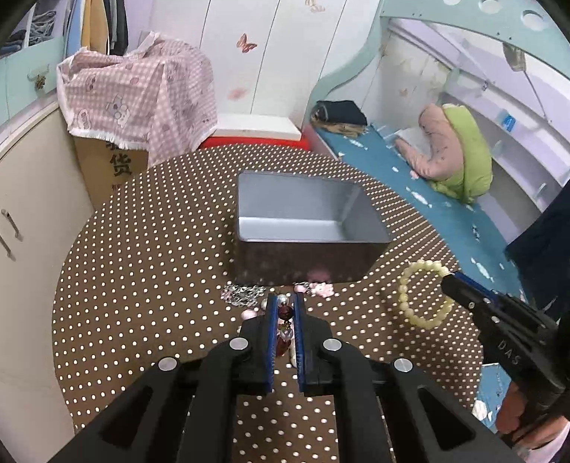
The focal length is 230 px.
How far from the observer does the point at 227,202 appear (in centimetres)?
30.1

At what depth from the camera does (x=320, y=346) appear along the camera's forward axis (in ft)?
0.228

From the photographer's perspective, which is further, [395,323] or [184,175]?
[184,175]

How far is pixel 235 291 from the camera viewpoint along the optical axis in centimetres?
21.4

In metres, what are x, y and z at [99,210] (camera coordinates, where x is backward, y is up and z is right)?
(-0.242, 0.033, -0.256)

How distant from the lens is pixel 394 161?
131.4 centimetres

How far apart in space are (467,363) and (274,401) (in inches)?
9.97

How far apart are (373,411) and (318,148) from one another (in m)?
1.473

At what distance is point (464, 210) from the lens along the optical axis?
1165mm

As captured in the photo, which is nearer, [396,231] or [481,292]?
[481,292]

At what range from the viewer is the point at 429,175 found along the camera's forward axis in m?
1.214

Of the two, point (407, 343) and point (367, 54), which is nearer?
point (407, 343)

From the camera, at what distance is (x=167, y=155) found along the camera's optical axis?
721mm

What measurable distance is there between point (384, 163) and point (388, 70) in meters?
0.854

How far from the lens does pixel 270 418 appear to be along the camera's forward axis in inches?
5.49

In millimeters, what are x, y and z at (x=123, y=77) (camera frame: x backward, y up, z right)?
(-492, 520, -533)

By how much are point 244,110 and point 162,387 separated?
165.7 centimetres

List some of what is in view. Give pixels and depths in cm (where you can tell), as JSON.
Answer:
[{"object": "silver chain", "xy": [241, 294]}, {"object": "round brown dotted table", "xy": [156, 290], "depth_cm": 19.5}, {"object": "bracelet", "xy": [409, 290]}, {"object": "open grey metal box", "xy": [304, 223], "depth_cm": 29.6}, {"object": "dark red bead necklace", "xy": [284, 312]}]
